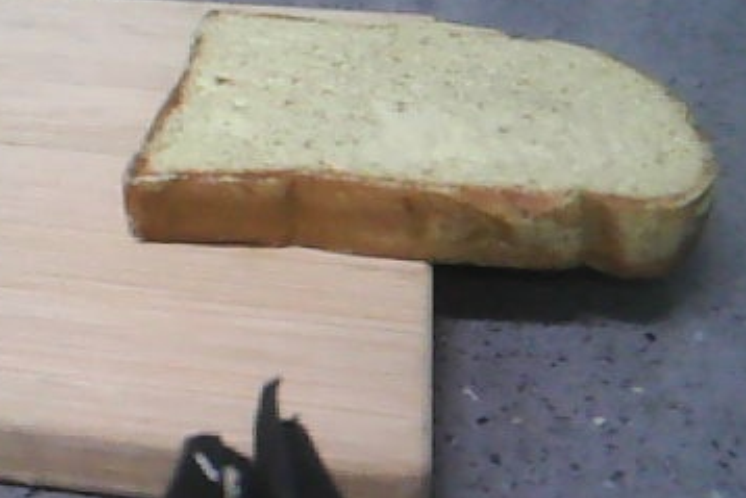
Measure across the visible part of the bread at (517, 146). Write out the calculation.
Physical size ~ 14.0 cm
Edge pixels: (156, 118), (713, 162)
Apparent size = sqrt((713 - 156)**2 + (162 - 118)**2) = 559 px
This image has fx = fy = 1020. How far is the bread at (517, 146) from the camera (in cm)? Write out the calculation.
Depth = focal length * physical size / apparent size = 1020 * 14.0 / 559 = 25.5 cm
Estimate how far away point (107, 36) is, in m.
0.36
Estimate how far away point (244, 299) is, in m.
0.23
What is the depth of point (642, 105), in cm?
28.4
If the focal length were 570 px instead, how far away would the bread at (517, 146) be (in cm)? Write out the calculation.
Depth = focal length * physical size / apparent size = 570 * 14.0 / 559 = 14.3 cm
